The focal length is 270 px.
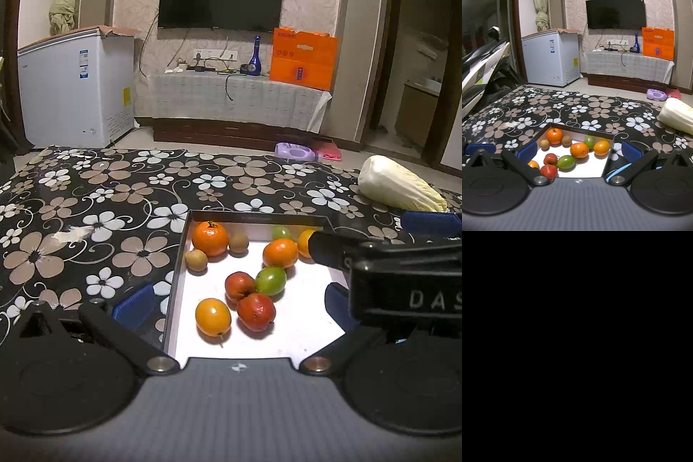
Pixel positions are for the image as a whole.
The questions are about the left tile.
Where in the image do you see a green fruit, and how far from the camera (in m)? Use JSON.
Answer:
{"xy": [270, 281], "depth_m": 0.258}

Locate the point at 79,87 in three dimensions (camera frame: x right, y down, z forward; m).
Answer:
(-1.024, -0.947, 1.370)

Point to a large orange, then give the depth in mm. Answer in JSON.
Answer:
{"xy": [209, 238], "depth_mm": 298}

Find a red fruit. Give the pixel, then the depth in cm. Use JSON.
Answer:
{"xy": [240, 286], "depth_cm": 24.8}

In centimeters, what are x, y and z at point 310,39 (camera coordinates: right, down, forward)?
(48.5, -118.8, 128.2)

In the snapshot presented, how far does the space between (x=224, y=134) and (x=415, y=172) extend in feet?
5.731

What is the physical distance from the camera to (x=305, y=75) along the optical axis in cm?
146.9

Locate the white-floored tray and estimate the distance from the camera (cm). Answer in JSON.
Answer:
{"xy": [178, 270], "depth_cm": 25.3}

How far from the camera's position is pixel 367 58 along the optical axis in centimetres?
159.6

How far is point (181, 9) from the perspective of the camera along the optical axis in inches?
58.52

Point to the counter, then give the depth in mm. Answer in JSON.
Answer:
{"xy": [74, 213], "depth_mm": 361}

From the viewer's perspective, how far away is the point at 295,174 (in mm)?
520

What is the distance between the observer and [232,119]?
1.696 meters

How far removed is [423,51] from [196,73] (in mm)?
3080

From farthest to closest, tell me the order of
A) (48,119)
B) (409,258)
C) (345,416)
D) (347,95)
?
1. (347,95)
2. (48,119)
3. (409,258)
4. (345,416)

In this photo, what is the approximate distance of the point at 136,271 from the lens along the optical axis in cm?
28.9

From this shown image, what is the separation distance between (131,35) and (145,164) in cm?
177.0

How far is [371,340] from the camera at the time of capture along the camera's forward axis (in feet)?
0.220

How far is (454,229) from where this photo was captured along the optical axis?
0.133m

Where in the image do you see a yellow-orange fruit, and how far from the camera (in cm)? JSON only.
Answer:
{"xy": [213, 317], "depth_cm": 21.9}

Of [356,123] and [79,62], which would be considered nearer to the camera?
[79,62]

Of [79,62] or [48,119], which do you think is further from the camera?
[48,119]

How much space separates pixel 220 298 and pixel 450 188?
2.599 m
